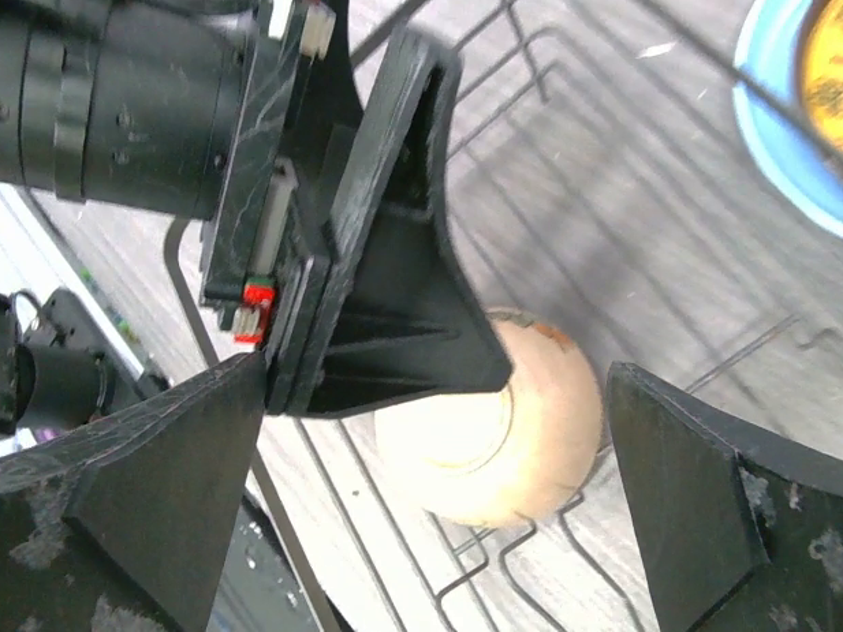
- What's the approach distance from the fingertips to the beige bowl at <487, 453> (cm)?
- 3.2 centimetres more.
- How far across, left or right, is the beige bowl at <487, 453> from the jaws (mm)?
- 21 millimetres to the right to line up with the beige bowl at <487, 453>.
